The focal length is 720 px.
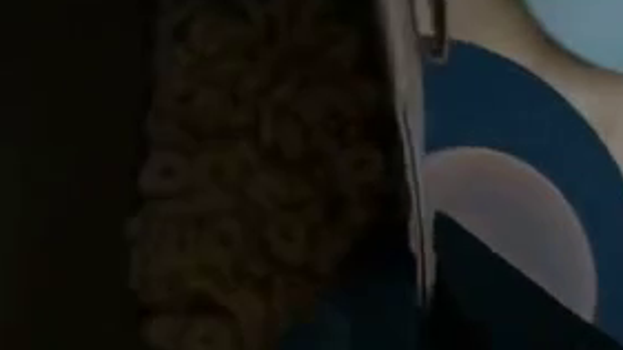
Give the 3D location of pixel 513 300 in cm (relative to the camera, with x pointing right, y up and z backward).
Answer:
(2.1, -1.3, -7.5)

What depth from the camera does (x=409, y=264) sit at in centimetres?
8.6

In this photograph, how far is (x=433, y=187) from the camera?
498 mm

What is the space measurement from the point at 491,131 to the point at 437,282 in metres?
0.510

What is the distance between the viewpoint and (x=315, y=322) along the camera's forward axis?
0.234 feet

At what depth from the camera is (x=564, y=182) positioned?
1.908 ft

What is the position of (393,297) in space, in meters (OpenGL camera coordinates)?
(0.009, -0.013, -0.077)

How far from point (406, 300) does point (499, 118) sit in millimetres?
526

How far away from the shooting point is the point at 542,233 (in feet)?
1.702

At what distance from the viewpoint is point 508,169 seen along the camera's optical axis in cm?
50.6

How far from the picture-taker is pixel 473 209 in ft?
1.690

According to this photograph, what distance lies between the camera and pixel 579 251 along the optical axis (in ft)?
1.660

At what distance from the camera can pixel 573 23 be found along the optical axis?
613 millimetres

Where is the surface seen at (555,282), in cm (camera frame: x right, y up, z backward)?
(17.7, -7.8, -51.4)
